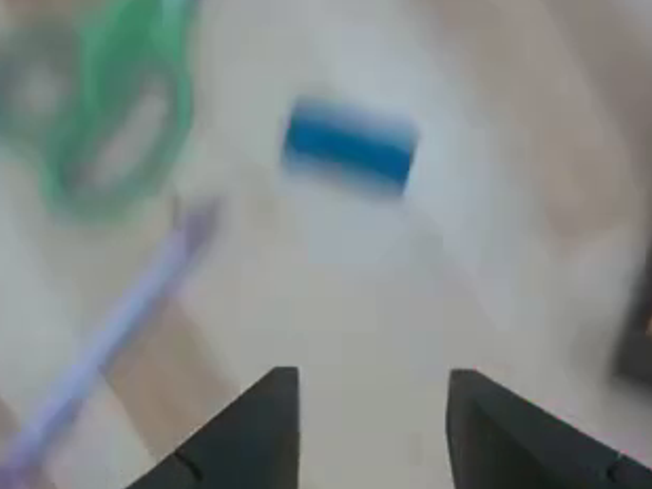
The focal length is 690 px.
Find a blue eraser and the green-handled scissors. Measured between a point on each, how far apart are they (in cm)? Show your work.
Blue eraser: at (347, 142), depth ≈ 26.6 cm
Green-handled scissors: at (93, 60), depth ≈ 25.6 cm
Offset across the image ≈ 9.9 cm
Depth offset = 26.6 - 25.6 = 1.0 cm
Total distance = √(offset across the image² + depth offset²) = √(9.9² + 1.0²) = 10.0 cm
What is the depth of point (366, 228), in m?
0.266
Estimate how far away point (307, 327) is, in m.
0.261
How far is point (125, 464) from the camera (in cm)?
25.2
